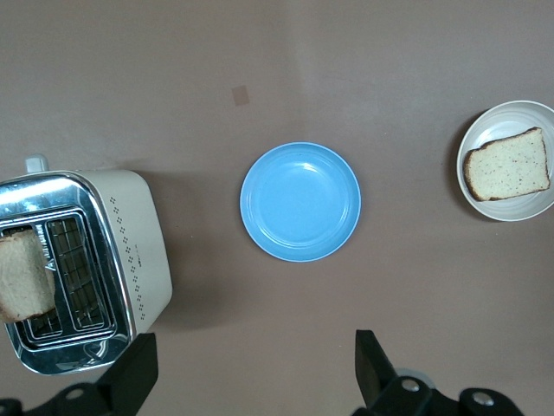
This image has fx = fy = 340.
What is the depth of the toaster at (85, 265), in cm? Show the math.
True size ≈ 24.4 cm
Edges: (80, 171), (92, 367)
Size in pixels = √((92 − 80)² + (367 − 171)²) = 196 px
Distance = focal length × true size ÷ size in pixels = 340 × 24.4 ÷ 196 = 42.3 cm
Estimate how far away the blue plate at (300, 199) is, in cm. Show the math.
True size ≈ 19.9 cm
Edges: (240, 201), (360, 201)
Size in pixels = 360 − 240 = 120 px
Distance = focal length × true size ÷ size in pixels = 340 × 19.9 ÷ 120 = 56.4 cm
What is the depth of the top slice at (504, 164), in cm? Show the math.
True size ≈ 10.0 cm
Edges: (499, 139), (512, 197)
Size in pixels = √((512 − 499)² + (197 − 139)²) = 59 px
Distance = focal length × true size ÷ size in pixels = 340 × 10.0 ÷ 59 = 57.6 cm
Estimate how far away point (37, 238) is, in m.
0.392
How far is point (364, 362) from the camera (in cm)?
13.0
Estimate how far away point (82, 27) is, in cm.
52.8
